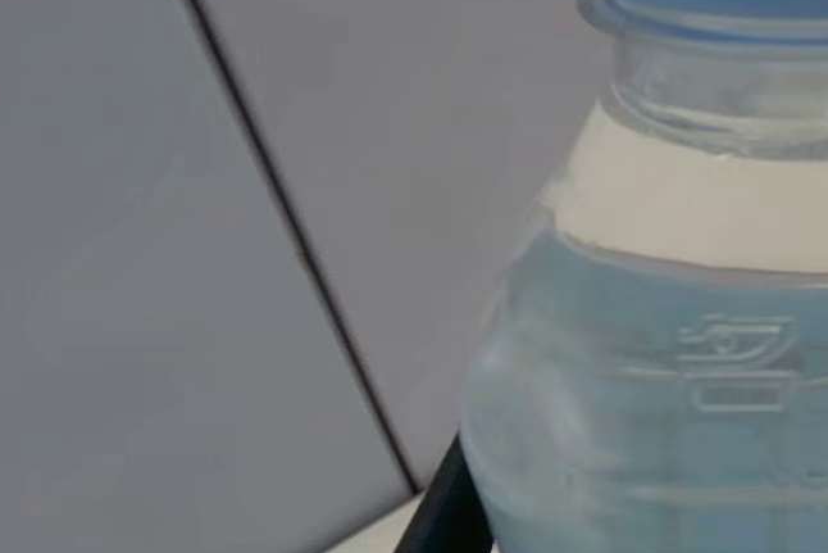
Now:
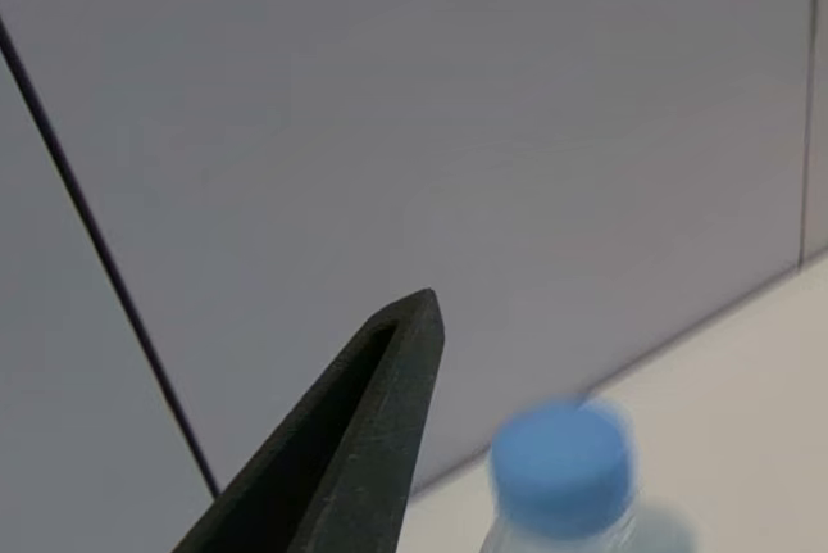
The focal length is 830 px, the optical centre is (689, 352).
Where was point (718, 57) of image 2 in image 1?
out of view
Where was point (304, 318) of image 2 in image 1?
[458, 171]
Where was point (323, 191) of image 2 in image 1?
out of view
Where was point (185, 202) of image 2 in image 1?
out of view
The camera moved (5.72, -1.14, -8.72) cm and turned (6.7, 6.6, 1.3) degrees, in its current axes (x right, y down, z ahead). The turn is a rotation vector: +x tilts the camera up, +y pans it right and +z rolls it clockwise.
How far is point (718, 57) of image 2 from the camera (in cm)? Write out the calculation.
Match in image 1: out of view, so can't triangulate
Depth ≈ 47.7 cm
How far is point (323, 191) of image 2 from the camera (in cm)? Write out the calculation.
Match in image 1: out of view, so can't triangulate
Depth ≈ 33.7 cm
